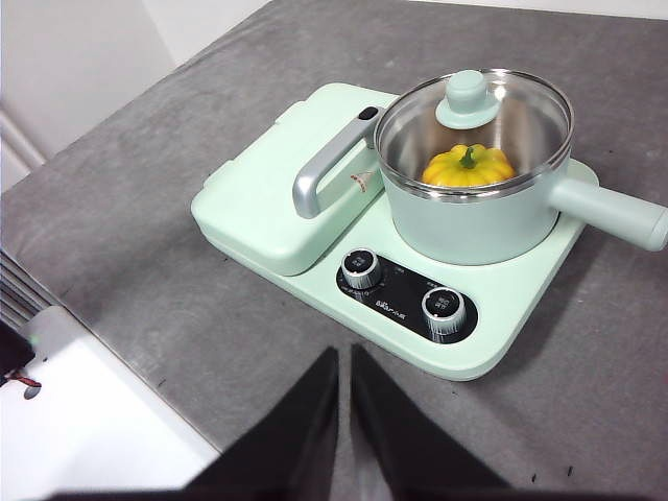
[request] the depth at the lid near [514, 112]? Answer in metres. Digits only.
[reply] 0.407
